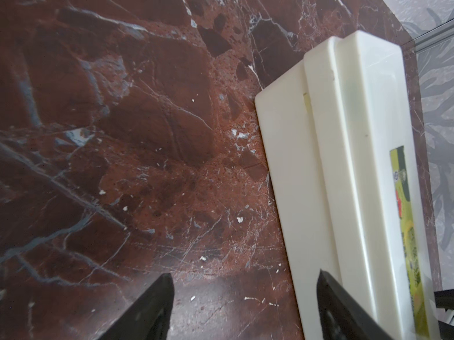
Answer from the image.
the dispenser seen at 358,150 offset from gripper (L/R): right by 0.07 m
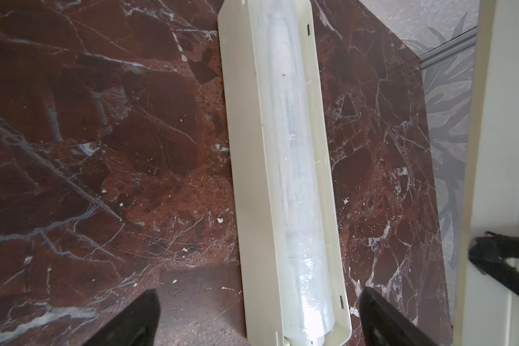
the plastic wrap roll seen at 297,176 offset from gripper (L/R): right by 0.03 m
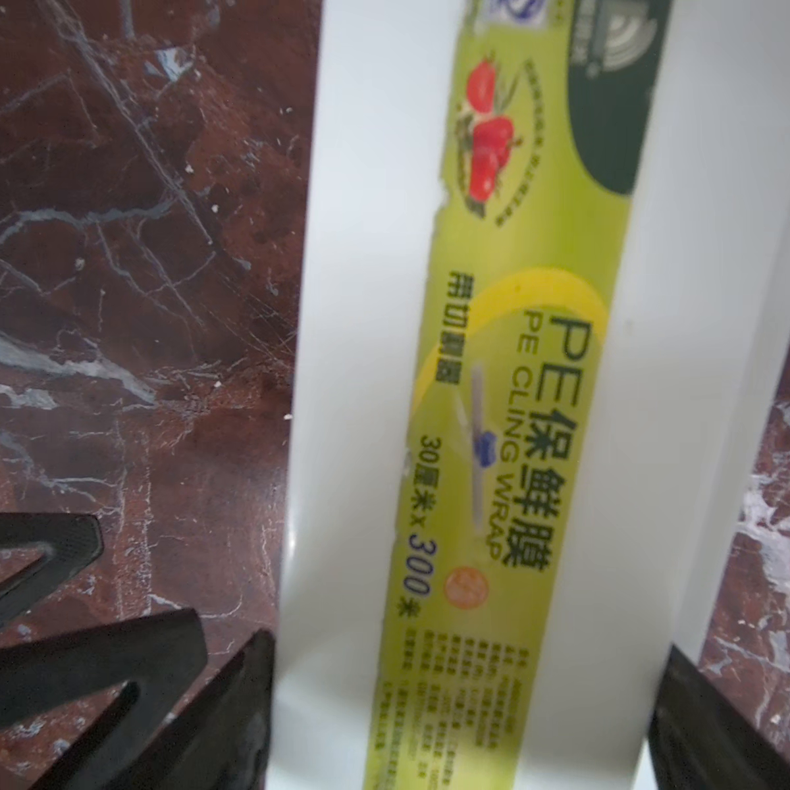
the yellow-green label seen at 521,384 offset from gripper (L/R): right by 0.01 m
